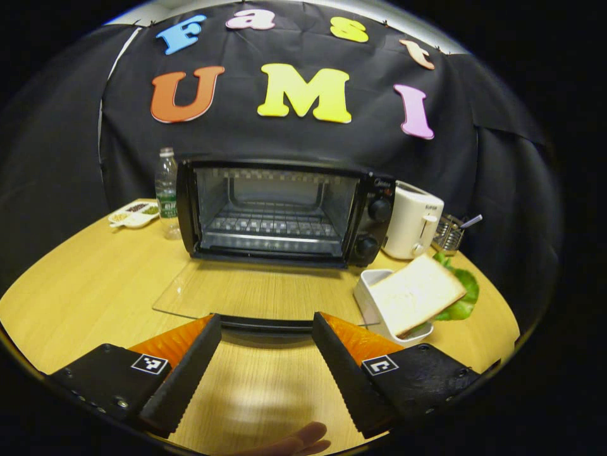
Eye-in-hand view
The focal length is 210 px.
Depth difference? the toaster at (412, 221) vs. the bread slice at (415, 292). Roughly is fine. -> About 6 inches
Depth difference? point (208, 83) vs. the divided dish at (134, 215). Roughly is fine. -> About 4 inches
Depth difference? the bottle at (167, 190) vs. the tray at (368, 297). Roughly is fine. -> About 3 inches
Depth difference? point (98, 235) vs. point (329, 332). Roughly is fine. -> About 8 inches
Depth difference? point (244, 159) vs. point (148, 360). Roughly is fine. -> About 8 inches
